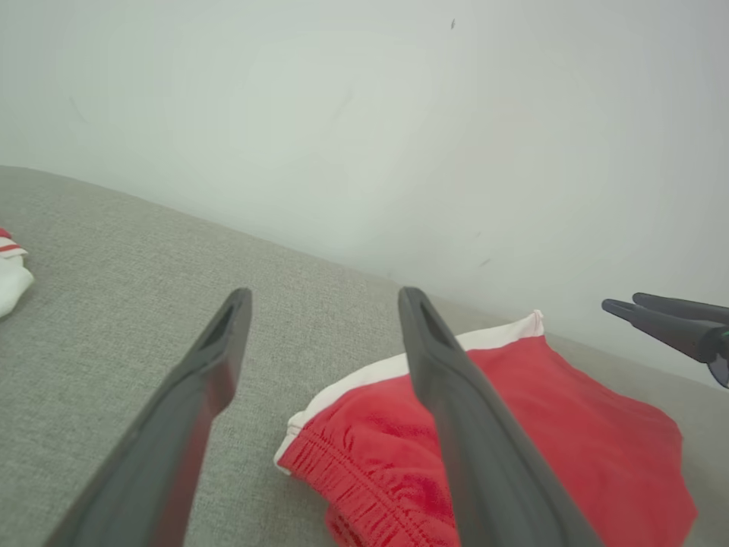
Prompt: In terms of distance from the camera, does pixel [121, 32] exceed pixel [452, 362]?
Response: Yep.

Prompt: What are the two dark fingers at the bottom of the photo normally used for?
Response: Gripping and picking things up

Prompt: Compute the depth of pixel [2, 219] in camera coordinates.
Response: Roughly 245 millimetres from the viewpoint.

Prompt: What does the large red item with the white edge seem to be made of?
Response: It seems to be made of soft fabric.

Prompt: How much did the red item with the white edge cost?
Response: Can't tell from the photo

